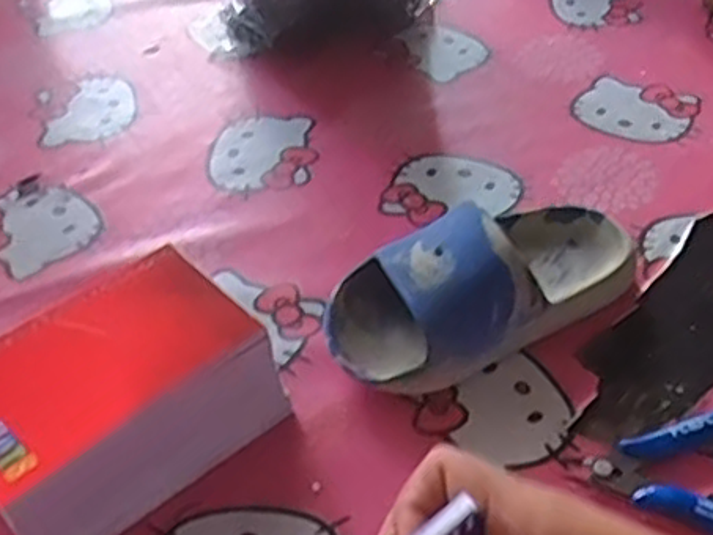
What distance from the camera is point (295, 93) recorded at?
2.145 feet

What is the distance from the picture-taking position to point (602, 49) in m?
0.663

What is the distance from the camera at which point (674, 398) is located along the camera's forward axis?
1.450 feet

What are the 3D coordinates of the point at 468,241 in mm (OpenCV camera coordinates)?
(56, -13, 446)

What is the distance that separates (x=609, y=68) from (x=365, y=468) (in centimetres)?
37.9

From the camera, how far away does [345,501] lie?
0.408 m

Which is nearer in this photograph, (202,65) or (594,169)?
(594,169)

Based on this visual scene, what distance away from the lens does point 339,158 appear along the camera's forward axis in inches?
23.20

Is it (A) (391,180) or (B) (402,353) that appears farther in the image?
(A) (391,180)

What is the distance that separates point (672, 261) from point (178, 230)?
0.957ft

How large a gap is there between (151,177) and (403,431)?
25.6 cm

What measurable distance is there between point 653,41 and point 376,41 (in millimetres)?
212

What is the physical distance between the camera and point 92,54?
2.280 ft

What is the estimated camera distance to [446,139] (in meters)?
0.598

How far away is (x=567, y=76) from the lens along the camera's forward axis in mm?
647

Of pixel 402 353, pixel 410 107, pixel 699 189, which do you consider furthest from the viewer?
pixel 410 107

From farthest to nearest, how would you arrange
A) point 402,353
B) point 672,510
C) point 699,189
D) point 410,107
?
point 410,107 → point 699,189 → point 402,353 → point 672,510

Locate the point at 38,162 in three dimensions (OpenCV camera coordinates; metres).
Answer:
(-0.210, -0.069, 0.601)

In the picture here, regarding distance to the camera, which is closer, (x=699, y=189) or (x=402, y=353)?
(x=402, y=353)

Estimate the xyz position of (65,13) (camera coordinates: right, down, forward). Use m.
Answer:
(-0.240, -0.210, 0.747)

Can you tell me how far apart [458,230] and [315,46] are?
0.302 metres

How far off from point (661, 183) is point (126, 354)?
13.60 inches

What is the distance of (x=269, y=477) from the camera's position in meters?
0.422
